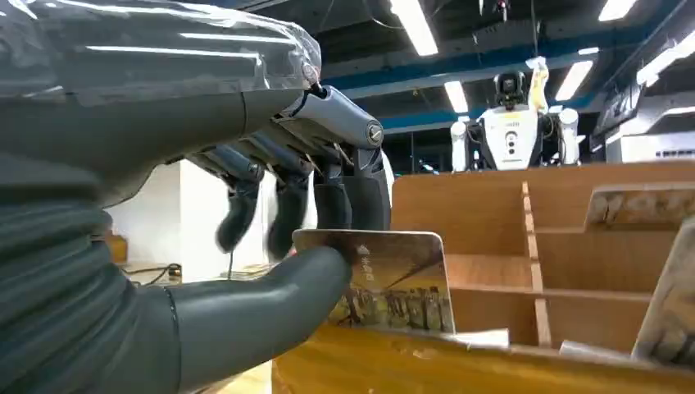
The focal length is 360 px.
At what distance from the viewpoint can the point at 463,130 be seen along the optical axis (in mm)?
1986

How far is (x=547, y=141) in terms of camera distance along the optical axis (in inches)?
75.68

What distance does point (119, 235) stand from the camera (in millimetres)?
920

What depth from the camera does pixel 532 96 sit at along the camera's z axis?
1811mm

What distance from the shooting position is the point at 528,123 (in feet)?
5.896

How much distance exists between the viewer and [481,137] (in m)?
1.932
